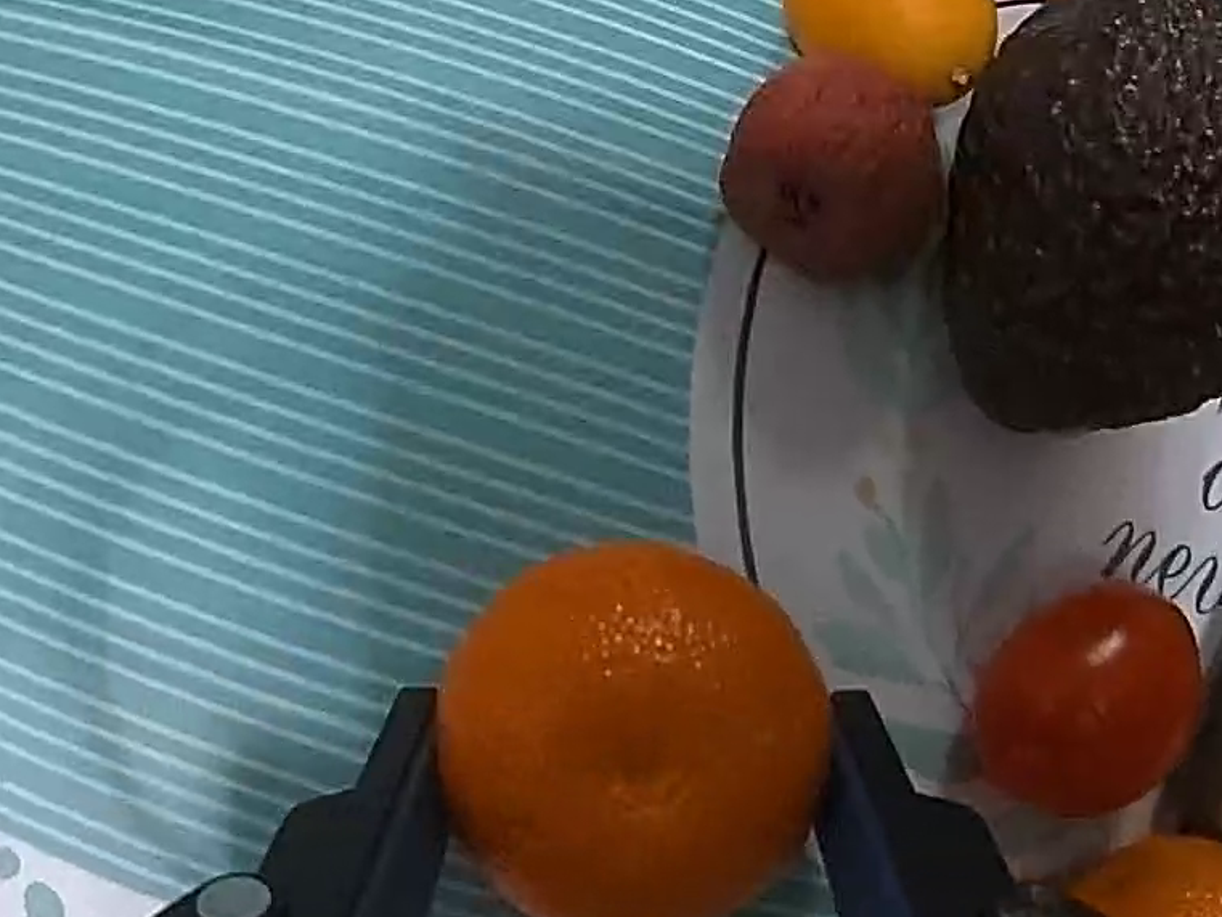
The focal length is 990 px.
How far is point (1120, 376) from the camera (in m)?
0.12
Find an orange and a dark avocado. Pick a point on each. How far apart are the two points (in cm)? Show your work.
Orange: pixel (628, 712), depth ≈ 9.8 cm
Dark avocado: pixel (1147, 190), depth ≈ 10.3 cm
Difference in the image plane ≈ 8.5 cm
Depth difference = 10.3 − 9.8 = 0.5 cm
Straight-line distance = √(difference in the image plane² + depth difference²) = √(8.5² + 0.5²) = 8.5 cm
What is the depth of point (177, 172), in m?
0.13
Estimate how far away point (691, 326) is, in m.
0.14
